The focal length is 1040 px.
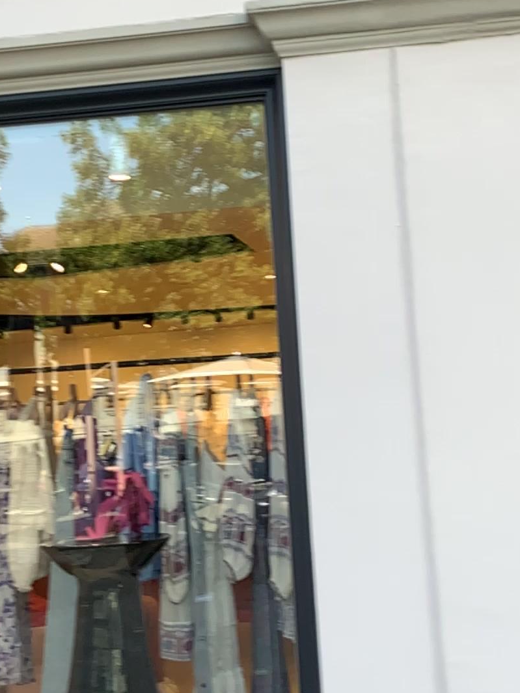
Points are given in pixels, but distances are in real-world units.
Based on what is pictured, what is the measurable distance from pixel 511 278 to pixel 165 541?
1786 mm

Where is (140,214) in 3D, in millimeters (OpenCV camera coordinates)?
(-448, -498, 3886)

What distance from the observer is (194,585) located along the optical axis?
3.89 meters

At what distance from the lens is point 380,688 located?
8.74ft

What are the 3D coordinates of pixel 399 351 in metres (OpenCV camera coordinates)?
(0.36, 0.01, 2.71)

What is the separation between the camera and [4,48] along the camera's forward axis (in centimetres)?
290

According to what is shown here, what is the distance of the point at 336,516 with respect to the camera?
107 inches

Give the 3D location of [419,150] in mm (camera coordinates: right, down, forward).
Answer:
(424, -520, 2741)

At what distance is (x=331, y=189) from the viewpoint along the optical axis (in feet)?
9.03

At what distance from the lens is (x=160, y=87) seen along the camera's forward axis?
290 cm

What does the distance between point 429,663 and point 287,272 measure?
41.8 inches

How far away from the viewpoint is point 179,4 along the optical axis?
2834 mm

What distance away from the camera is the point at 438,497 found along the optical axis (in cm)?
269

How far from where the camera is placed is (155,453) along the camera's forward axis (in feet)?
12.8
